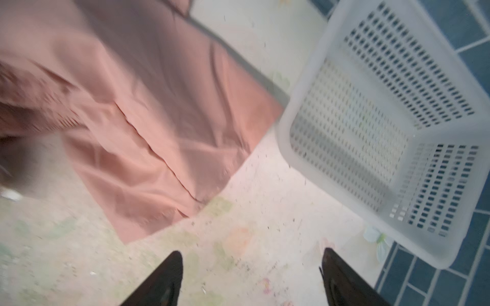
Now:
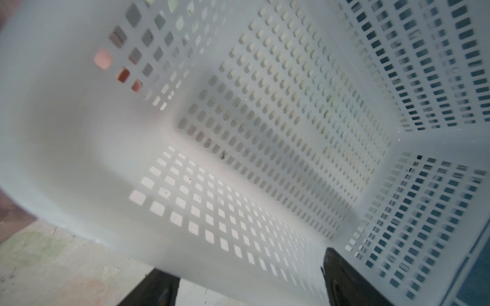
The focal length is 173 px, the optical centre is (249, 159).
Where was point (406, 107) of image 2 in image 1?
[413, 113]
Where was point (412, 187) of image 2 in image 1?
[430, 165]
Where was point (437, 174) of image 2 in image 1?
[446, 154]
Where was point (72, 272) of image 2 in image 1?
[234, 222]
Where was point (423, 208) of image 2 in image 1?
[439, 179]
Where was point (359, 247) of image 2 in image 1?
[400, 213]
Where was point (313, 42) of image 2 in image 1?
[346, 85]
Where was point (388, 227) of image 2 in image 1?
[417, 196]
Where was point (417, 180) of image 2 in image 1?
[433, 160]
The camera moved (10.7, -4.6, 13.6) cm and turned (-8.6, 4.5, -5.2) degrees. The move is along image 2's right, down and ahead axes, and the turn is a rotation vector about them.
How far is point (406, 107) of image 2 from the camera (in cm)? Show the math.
Match in image 1: (413, 113)
Lens distortion: small
Without the rotation = (413, 113) rotated by (8.6, -4.5, 5.2) degrees = (400, 103)
Parallax in x = 400 − 406 = -6 px, too small to triangulate
Depth ≈ 23.2 cm
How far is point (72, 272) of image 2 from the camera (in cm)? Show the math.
Match in image 1: (234, 222)
Lens distortion: small, but non-square pixels can throw off triangulation
Depth ≈ 15.6 cm
